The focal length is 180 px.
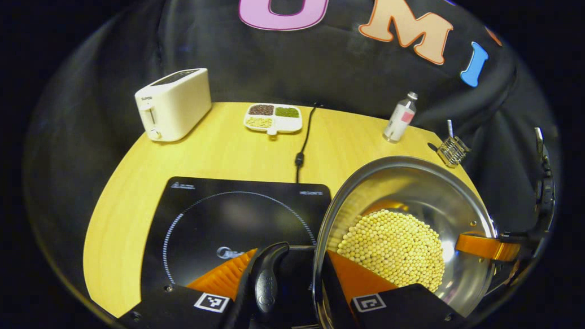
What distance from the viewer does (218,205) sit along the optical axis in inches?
9.22

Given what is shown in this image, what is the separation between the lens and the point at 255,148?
40.7cm

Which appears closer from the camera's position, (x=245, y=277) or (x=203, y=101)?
(x=245, y=277)

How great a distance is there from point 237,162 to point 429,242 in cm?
38.0

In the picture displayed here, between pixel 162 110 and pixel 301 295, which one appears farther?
pixel 162 110

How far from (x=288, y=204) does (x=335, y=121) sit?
393mm

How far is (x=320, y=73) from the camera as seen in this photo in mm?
520

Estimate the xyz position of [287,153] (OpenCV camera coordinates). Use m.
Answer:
(-0.012, -0.028, 0.405)

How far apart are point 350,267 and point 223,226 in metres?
0.176

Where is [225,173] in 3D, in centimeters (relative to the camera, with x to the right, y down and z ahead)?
(-13.3, 1.9, 33.9)

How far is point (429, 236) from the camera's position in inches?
6.95

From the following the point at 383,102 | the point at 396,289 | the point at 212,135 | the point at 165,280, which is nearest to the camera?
the point at 396,289

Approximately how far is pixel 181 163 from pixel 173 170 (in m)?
0.026

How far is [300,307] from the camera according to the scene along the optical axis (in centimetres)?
12.7

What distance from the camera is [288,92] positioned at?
0.582 meters

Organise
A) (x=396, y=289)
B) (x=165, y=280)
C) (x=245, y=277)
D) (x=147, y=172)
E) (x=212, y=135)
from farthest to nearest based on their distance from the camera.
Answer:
(x=212, y=135)
(x=147, y=172)
(x=165, y=280)
(x=245, y=277)
(x=396, y=289)

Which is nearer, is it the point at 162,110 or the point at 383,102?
the point at 162,110

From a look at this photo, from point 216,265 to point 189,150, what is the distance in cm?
31.3

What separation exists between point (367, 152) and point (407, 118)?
18.0 cm

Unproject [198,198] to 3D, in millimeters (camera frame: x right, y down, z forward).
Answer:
(-140, 54, 238)

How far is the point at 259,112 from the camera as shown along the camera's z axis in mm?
501

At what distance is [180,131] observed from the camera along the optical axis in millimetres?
382

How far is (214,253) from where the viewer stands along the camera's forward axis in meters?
0.181
